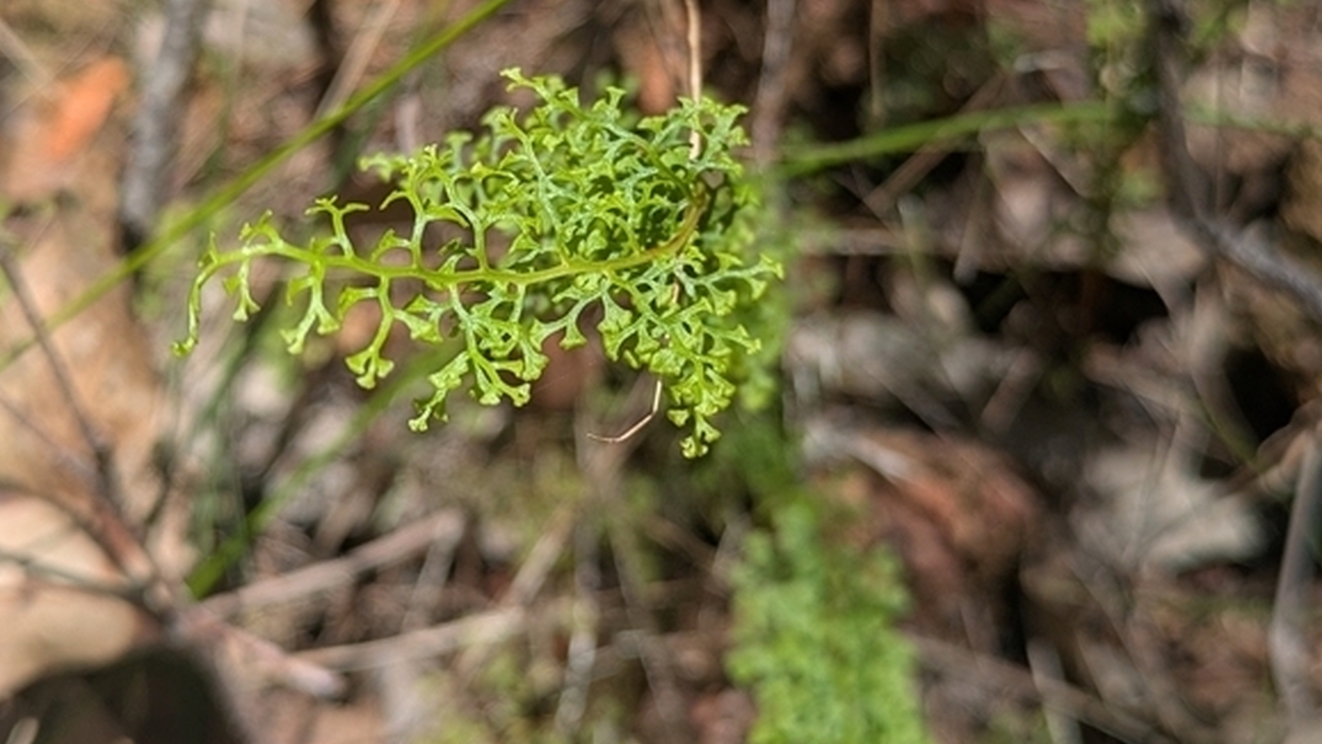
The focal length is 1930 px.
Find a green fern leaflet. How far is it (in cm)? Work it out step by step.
Position in the image: (539, 254)
Opposite edges: (197, 277), (759, 240)
Size in pixels = √((759 − 197)² + (277 − 240)²) = 563 px
True size ≈ 6.4 cm
Depth = focal length × true size / size in pixels = 1930 × 6.4 / 563 = 21.9 cm
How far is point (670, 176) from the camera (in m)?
0.226
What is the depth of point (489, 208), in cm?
21.6
